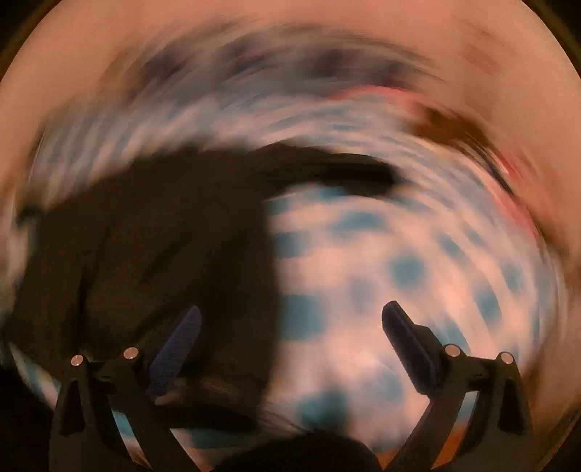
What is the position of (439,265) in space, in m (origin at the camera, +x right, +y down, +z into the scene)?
(0.214, 0.033, 0.270)

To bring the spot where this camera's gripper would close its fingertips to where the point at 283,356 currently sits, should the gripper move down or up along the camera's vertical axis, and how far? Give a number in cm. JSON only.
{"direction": "down", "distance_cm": 7.6}

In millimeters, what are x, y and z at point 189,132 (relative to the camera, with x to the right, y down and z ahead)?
(-346, -376, 642)

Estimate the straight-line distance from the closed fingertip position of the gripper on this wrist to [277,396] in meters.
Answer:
0.118

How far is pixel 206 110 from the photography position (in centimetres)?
68.7

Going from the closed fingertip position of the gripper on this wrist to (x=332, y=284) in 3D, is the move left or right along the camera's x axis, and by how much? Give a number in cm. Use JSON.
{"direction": "right", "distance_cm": 4.8}

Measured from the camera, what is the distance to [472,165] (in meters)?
0.539

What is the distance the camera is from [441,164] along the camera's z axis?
60.6cm

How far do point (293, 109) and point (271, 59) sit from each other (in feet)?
1.366

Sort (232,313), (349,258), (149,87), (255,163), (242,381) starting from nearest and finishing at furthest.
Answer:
(242,381) < (232,313) < (349,258) < (255,163) < (149,87)

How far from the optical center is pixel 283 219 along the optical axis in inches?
13.40

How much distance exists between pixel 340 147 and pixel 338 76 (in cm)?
71.7

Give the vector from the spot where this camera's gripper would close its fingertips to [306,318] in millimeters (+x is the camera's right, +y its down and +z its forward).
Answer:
(15, 44, 102)

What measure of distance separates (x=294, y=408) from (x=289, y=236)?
21.9cm

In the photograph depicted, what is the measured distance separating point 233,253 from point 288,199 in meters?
0.148

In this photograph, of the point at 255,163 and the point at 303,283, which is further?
the point at 255,163

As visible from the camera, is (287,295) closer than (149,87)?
Yes

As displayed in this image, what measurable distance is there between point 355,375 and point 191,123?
0.845m

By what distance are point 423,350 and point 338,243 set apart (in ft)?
0.778

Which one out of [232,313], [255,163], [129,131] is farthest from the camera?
[129,131]

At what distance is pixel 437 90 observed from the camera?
1021 millimetres

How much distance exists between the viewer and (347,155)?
1.435 ft

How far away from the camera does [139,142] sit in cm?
60.7

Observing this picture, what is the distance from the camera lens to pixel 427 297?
0.788 feet

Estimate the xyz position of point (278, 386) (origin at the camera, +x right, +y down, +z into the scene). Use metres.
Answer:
(-0.012, 0.137, 0.182)

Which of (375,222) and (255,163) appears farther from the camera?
(255,163)

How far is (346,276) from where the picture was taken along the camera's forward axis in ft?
0.870
